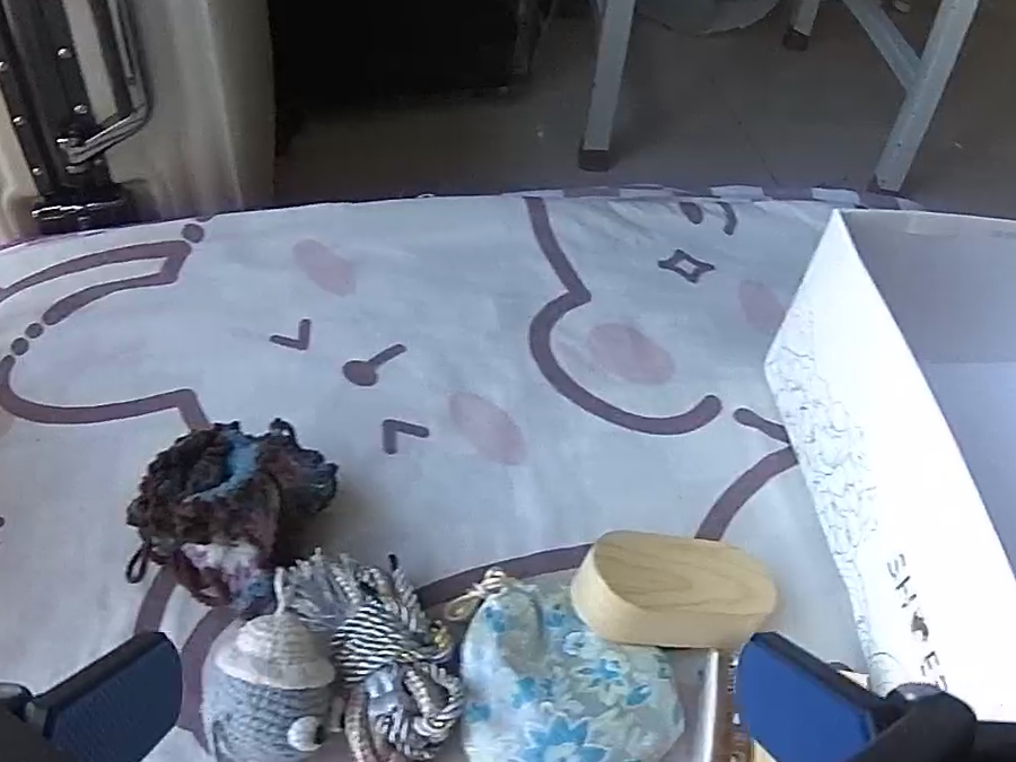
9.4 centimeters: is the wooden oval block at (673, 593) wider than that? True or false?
False

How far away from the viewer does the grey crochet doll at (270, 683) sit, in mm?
I'd say 291 millimeters.

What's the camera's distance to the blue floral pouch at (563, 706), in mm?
Its depth is about 310 millimeters.

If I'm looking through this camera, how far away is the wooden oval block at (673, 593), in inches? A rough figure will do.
About 13 inches from the camera.

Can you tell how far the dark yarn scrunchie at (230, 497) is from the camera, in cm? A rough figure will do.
Estimated at 32 centimeters.

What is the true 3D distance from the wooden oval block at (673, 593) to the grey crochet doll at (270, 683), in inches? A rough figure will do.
It's about 6 inches.

